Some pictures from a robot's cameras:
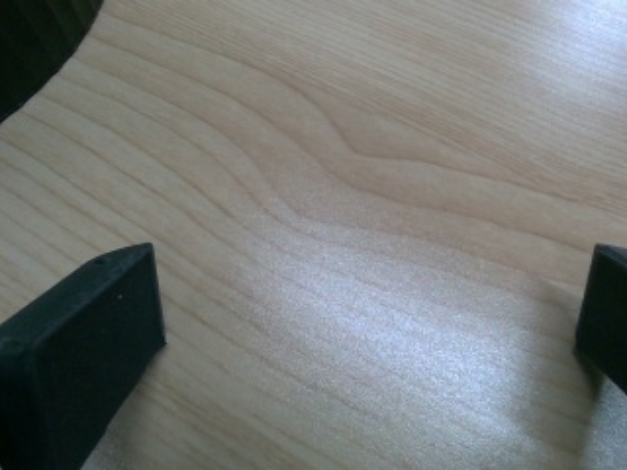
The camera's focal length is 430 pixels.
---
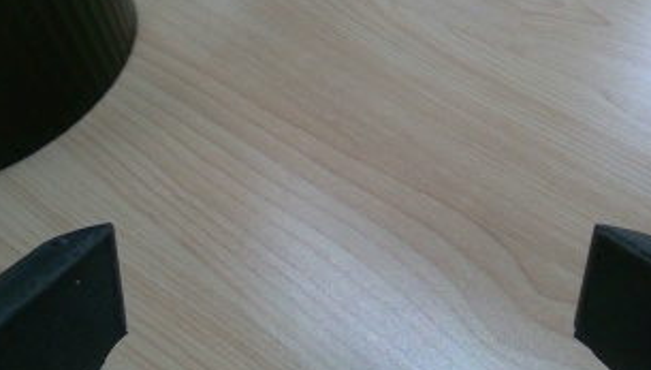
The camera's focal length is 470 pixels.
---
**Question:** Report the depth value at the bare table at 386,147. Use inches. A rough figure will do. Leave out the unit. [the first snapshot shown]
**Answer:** 5

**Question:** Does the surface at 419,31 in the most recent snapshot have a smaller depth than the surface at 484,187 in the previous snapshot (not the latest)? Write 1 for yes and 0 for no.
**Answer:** 0

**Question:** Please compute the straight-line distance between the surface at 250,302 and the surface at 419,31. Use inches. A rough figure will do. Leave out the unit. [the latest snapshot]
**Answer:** 7

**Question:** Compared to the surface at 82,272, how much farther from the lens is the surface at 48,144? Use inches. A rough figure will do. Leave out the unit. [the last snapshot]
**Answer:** 6

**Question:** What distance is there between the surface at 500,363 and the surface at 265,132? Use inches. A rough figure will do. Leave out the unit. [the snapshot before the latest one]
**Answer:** 3

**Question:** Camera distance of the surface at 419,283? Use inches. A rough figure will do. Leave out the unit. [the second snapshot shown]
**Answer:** 7

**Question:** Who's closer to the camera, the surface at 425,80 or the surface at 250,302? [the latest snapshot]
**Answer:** surface at 250,302

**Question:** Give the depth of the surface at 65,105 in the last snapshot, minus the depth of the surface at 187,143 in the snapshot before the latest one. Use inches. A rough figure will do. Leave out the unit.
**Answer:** 4

